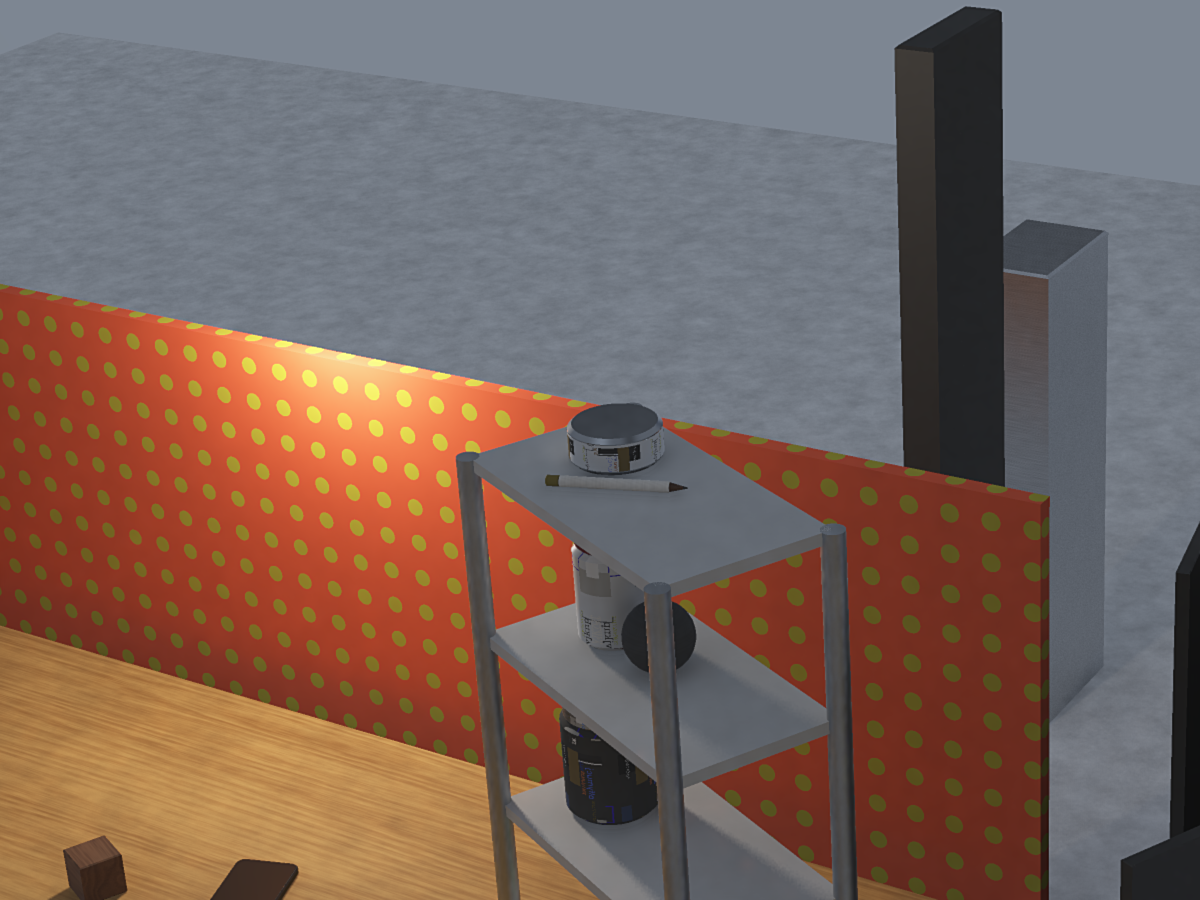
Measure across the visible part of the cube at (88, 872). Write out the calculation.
True size ≈ 6.0 cm
Edge pixels: (68, 880), (122, 860)
Size in pixels = √((122 - 68)² + (880 - 860)²) = 58 px
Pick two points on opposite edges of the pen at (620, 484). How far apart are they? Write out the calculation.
True size ≈ 12.5 cm
Edge pixels: (545, 480), (687, 488)
Size in pixels = √((687 - 545)² + (488 - 480)²) = 142 px
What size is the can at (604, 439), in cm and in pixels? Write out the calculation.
True size ≈ 8.4 cm
Edge pixels: (567, 439), (663, 439)
Size in pixels = 663 - 567 = 96 px
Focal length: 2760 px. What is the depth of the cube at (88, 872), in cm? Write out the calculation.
Distance from the camera = focal length · true size / size in pixels = 2760 · 6.0 / 58 = 285.5 cm
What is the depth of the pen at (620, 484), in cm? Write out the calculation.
Distance from the camera = focal length · true size / size in pixels = 2760 · 12.5 / 142 = 243.0 cm
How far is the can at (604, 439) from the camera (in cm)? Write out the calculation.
Distance from the camera = focal length · true size / size in pixels = 2760 · 8.4 / 96 = 241.5 cm
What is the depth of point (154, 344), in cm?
317.9
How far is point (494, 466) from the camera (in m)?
2.445
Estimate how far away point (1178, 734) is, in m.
2.709
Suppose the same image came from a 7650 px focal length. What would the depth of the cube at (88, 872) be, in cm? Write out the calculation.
Distance from the camera = focal length · true size / size in pixels = 7650 · 6.0 / 58 = 791.4 cm
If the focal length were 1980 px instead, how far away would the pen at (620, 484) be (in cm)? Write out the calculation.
Distance from the camera = focal length · true size / size in pixels = 1980 · 12.5 / 142 = 174.3 cm
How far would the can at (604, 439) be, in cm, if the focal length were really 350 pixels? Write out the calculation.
Distance from the camera = focal length · true size / size in pixels = 350 · 8.4 / 96 = 30.6 cm
